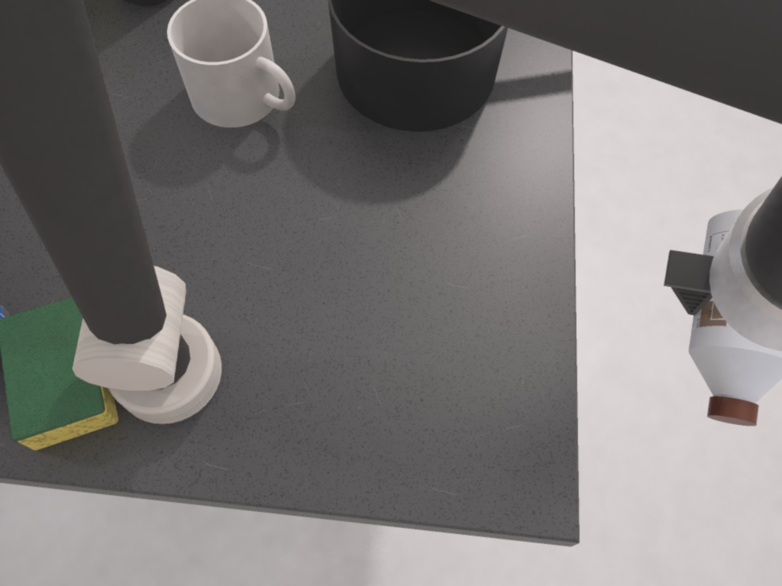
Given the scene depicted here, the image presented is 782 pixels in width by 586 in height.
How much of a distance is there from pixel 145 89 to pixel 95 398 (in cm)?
33.8

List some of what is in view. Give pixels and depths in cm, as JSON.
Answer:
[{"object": "sponge", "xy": [49, 378], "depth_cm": 52.4}]

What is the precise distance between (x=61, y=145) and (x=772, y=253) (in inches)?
11.89

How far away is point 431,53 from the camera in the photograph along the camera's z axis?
71.7 cm

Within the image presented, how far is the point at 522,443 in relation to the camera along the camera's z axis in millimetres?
543

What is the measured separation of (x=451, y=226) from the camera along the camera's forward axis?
2.067 feet

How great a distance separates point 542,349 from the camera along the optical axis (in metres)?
0.578

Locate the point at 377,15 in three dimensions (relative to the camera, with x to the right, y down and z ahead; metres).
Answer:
(-0.014, -0.297, 0.737)

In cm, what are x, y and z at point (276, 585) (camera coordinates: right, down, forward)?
(-20.6, 52.8, 124.2)

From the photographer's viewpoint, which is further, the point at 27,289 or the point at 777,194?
the point at 27,289

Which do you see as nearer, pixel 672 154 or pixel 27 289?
pixel 27 289

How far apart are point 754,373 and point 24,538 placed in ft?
4.246

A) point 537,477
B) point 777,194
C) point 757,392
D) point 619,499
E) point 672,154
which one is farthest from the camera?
point 672,154

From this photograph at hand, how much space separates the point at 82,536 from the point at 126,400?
920 mm

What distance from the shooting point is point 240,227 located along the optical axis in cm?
62.6

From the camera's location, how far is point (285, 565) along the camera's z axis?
1.256 meters

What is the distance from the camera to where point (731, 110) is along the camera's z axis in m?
1.741

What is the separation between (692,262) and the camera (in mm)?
406
